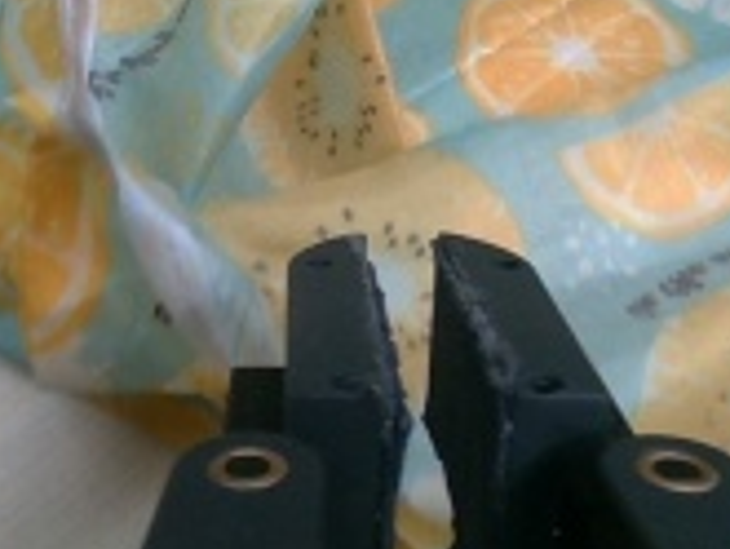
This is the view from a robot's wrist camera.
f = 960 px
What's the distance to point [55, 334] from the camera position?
0.145 m

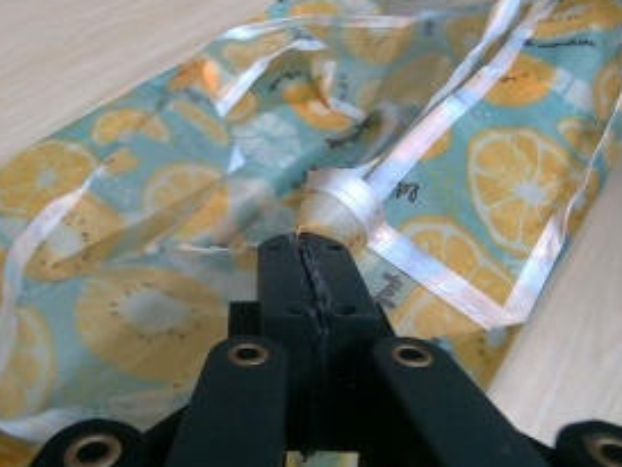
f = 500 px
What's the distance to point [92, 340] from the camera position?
0.175 m

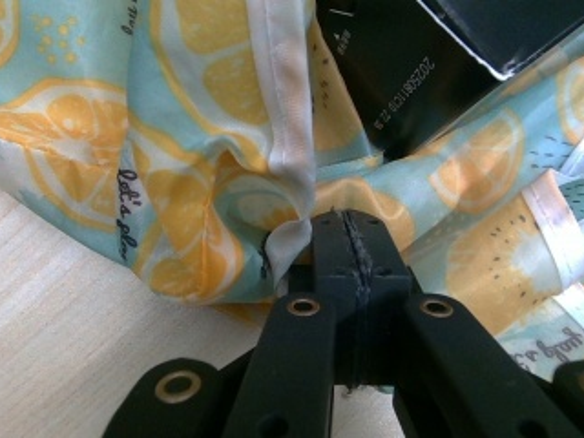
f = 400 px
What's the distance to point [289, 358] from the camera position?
0.058 m

